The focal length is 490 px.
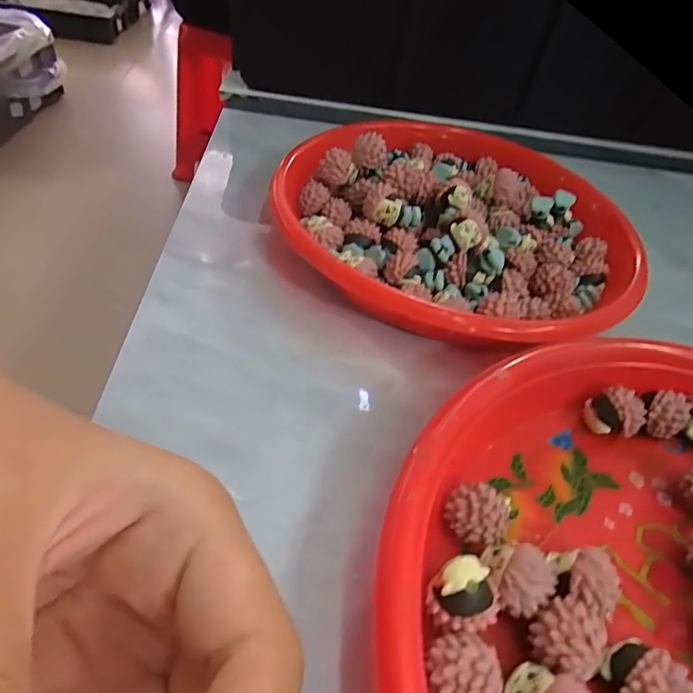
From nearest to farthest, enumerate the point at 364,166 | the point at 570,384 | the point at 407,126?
1. the point at 570,384
2. the point at 364,166
3. the point at 407,126

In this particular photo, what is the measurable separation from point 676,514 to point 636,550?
2.6 centimetres

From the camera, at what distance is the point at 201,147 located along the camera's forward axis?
1.788 meters

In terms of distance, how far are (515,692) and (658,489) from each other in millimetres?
104

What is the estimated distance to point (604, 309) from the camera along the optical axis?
0.218 metres

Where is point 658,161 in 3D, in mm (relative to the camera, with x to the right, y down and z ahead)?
(272, -161, 428)

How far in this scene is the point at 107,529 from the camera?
0.313 feet

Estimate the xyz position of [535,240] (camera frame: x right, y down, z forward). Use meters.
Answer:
(0.104, -0.058, 0.269)

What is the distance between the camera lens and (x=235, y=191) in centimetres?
29.1

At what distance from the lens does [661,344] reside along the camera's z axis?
0.209m

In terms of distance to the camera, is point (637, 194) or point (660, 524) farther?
point (637, 194)

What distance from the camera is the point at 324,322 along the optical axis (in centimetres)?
22.9

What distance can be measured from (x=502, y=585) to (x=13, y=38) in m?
2.641

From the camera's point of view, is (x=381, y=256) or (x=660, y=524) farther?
(x=381, y=256)

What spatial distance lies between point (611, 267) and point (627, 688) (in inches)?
7.66

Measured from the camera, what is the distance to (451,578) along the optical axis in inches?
5.34

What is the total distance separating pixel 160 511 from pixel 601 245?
26.2cm

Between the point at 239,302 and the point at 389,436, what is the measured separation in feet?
0.316

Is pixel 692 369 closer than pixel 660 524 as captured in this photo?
No

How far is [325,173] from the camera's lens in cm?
26.9

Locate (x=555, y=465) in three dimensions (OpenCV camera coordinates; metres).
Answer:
(0.081, 0.046, 0.189)

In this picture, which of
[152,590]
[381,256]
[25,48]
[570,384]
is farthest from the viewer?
[25,48]

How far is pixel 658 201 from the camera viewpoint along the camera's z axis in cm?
40.9
